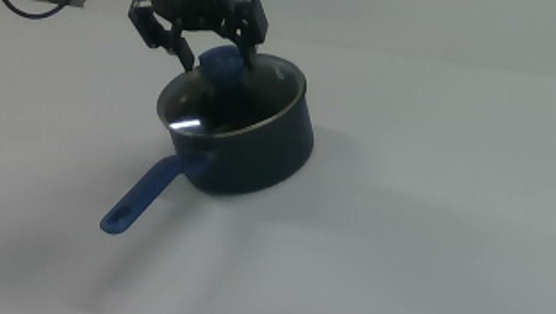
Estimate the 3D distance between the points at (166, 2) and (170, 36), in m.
0.081
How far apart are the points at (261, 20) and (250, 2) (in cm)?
4.1
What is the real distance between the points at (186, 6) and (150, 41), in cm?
11.0
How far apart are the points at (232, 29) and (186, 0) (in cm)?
8.0
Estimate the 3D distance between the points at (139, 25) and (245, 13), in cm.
12.6
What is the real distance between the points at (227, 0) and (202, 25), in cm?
4.0
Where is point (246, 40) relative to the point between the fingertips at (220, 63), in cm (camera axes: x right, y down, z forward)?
3.8, -2.3, -5.1
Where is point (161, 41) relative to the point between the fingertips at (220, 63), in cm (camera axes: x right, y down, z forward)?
-6.0, -2.3, -3.0
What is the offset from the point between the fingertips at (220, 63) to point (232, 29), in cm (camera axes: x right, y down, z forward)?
2.5, -3.4, -6.2
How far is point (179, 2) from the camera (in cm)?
110.7
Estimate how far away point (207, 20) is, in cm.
115.0
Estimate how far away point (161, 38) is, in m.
1.204
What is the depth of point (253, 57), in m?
1.213
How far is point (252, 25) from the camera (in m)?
1.161
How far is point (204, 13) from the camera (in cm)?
115.0
